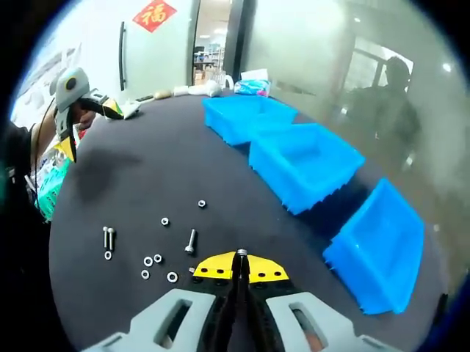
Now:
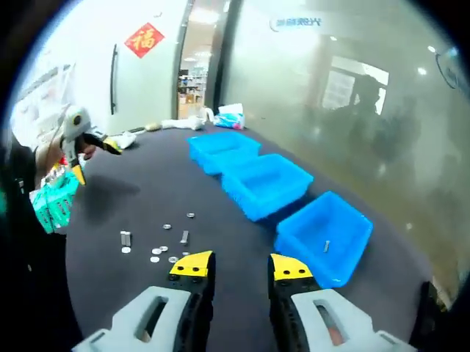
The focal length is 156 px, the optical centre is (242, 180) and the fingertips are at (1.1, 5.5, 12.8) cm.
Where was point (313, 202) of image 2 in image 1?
[374, 193]
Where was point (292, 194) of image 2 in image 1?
[342, 178]
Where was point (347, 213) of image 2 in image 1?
[403, 211]
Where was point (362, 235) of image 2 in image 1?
[417, 243]
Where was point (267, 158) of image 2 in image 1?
[306, 127]
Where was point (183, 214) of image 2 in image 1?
[193, 201]
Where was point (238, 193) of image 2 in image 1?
[275, 170]
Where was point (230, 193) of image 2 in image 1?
[260, 171]
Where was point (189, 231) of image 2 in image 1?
[197, 230]
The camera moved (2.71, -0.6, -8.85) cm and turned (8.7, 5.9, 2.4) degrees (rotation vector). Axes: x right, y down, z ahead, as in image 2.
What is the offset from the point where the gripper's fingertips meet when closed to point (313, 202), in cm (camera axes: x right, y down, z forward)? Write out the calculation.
In image 1: (374, 193)
Lens distortion: too large to triangulate
Depth ≈ 24.0 cm
Right of the camera ≈ 11.9 cm
Down from the camera ≈ 3.7 cm
Offset = (right, down, depth) - fingertips = (11.9, 3.7, 24.0) - (1.1, 5.5, 12.8) = (10.8, -1.8, 11.2) cm
Between the fingers? no
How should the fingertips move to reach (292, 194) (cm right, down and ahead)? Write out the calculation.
In image 1: (342, 178)
Lens distortion: too large to triangulate
Depth ≈ 28.4 cm
Right of the camera ≈ 9.6 cm
Down from the camera ≈ 2.7 cm
Offset = (right, down, depth) - fingertips = (9.6, 2.7, 28.4) - (1.1, 5.5, 12.8) = (8.5, -2.8, 15.6) cm
Between the fingers? no
